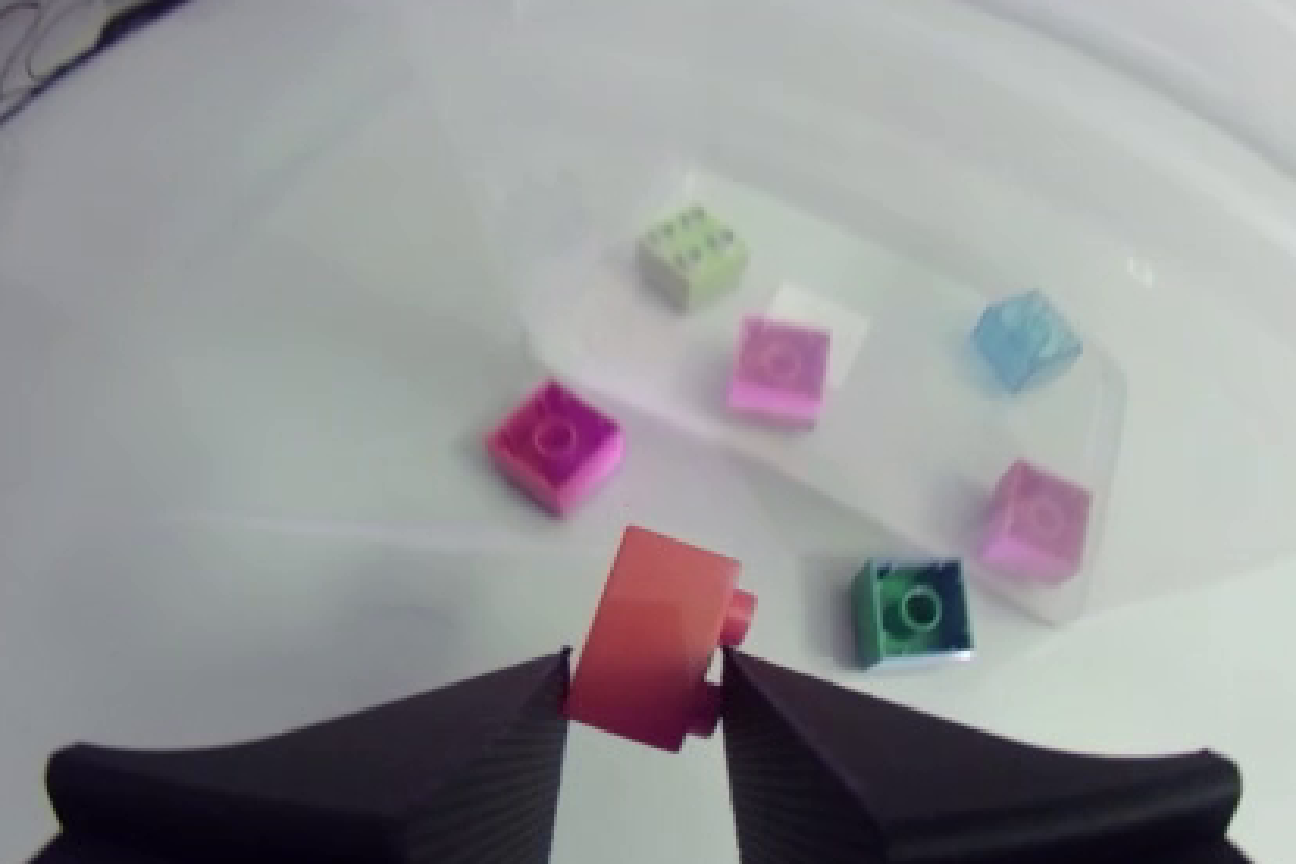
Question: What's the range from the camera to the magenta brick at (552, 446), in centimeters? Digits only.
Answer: 23.0

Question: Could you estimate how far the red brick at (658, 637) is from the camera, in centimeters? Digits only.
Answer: 11.1

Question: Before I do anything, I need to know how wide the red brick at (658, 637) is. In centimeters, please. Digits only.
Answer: 2.0

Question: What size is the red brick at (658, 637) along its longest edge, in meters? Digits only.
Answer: 0.033

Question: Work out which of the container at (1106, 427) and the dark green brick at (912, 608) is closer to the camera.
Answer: dark green brick

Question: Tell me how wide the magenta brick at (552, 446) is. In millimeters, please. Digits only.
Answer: 37

